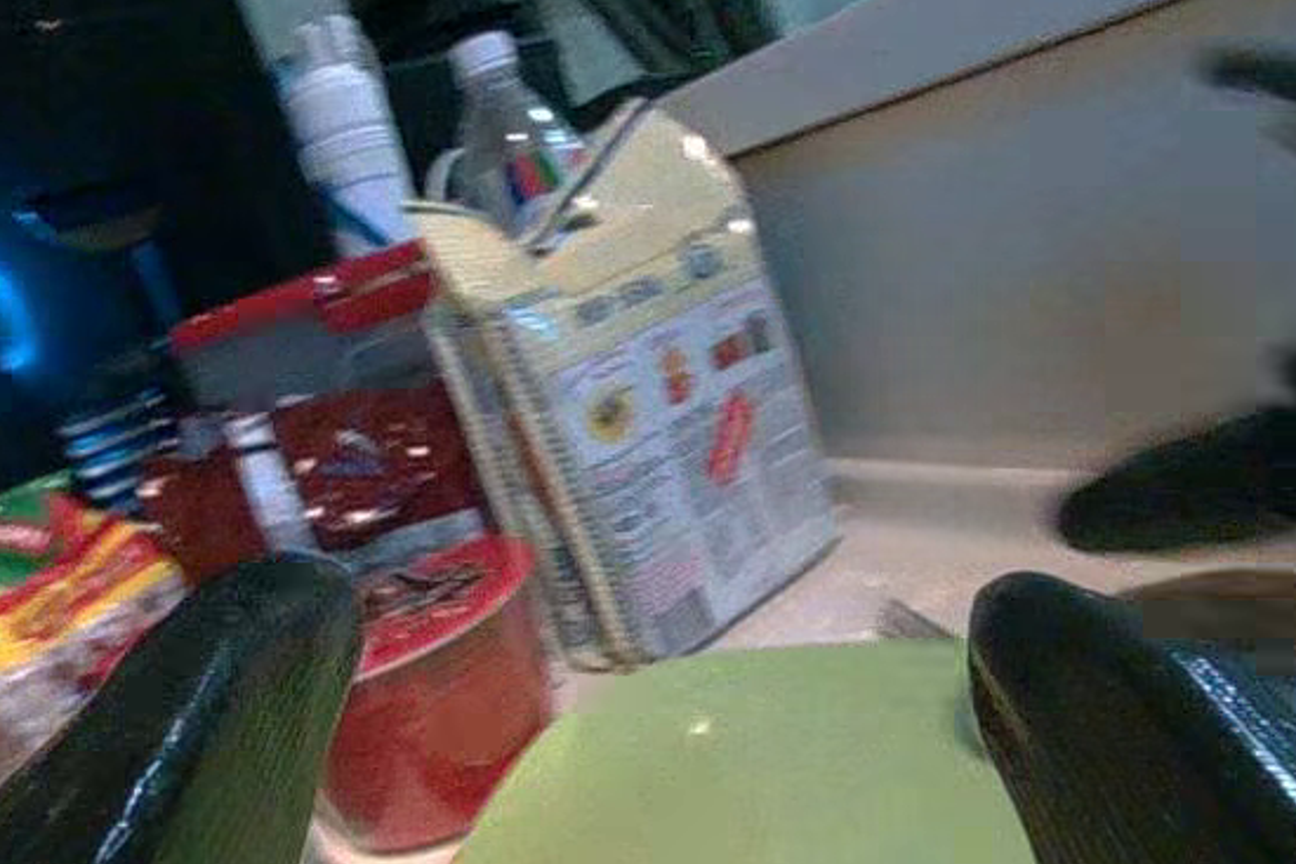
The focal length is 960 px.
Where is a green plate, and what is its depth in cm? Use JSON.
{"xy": [757, 860], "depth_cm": 29.0}
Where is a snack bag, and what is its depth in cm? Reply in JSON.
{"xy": [616, 354], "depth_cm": 40.1}
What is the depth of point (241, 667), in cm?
7.3
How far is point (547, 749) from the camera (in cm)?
36.6
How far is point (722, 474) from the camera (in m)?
0.44
